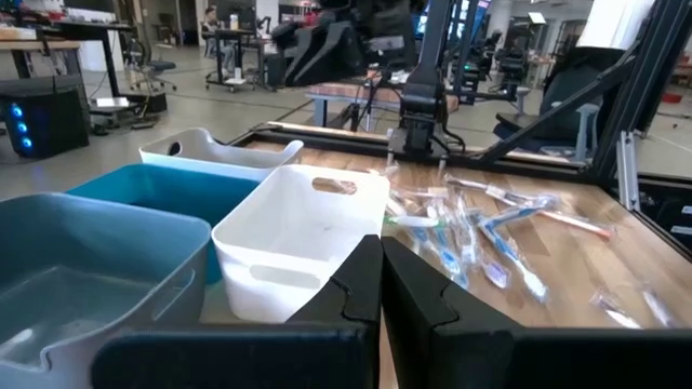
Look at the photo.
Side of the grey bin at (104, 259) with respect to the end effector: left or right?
Left.
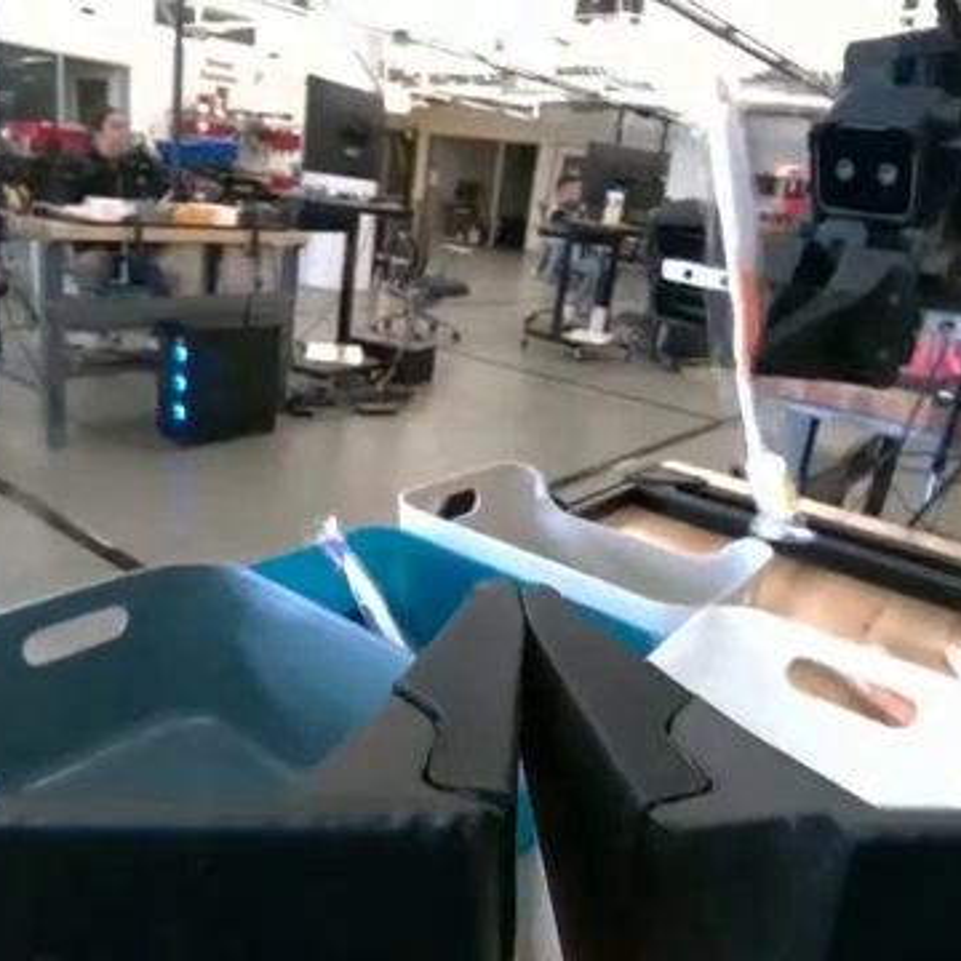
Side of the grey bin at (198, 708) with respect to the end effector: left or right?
Left.
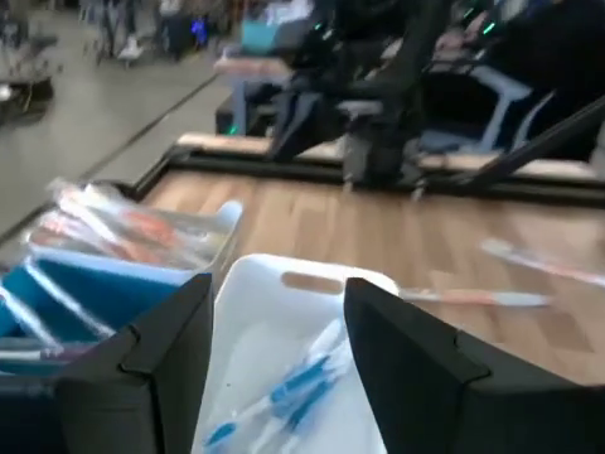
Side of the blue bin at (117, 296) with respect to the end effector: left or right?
Left.
